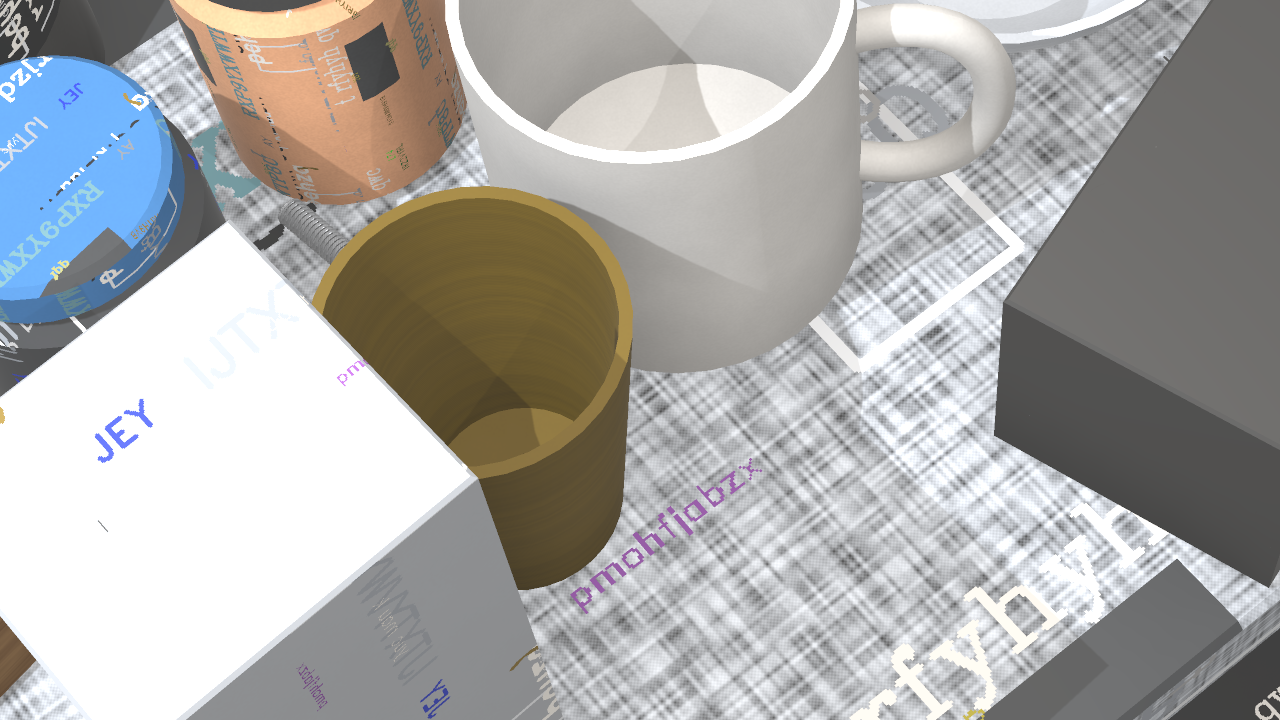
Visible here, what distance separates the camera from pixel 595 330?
1.959 ft

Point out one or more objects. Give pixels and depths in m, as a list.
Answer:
- cup (502, 357): 0.630 m

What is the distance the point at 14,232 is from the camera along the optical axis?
1.886 feet

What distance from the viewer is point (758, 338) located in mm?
646

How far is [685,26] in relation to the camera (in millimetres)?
674

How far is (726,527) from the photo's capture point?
633mm

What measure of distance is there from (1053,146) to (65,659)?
0.331m

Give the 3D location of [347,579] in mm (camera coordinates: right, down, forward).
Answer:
(-48, 36, 432)

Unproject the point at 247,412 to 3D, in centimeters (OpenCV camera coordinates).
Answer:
(-6.7, 0.9, 44.7)

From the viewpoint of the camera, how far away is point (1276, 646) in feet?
5.098

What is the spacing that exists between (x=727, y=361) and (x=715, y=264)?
1.96 inches

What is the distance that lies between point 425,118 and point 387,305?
84 millimetres

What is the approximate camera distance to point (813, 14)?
635 mm

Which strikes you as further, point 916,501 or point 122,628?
point 916,501

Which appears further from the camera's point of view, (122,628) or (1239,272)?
(1239,272)

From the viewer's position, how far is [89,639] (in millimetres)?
431

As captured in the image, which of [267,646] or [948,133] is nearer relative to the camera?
[267,646]
